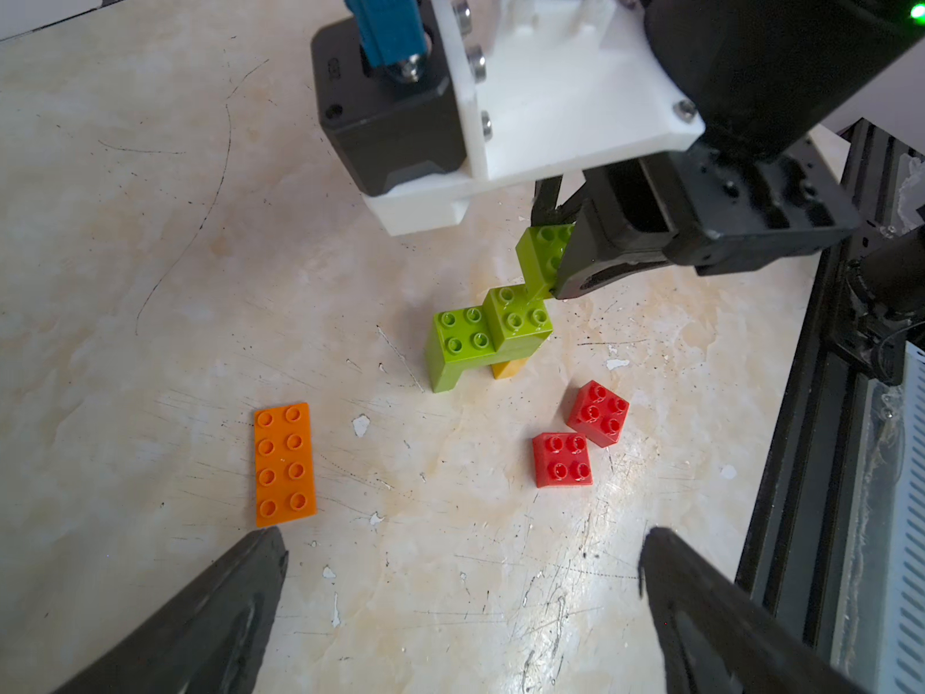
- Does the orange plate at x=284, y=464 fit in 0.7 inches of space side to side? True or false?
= false
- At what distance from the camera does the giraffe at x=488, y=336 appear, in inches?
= 9.3
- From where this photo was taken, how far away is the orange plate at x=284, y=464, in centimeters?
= 23.2
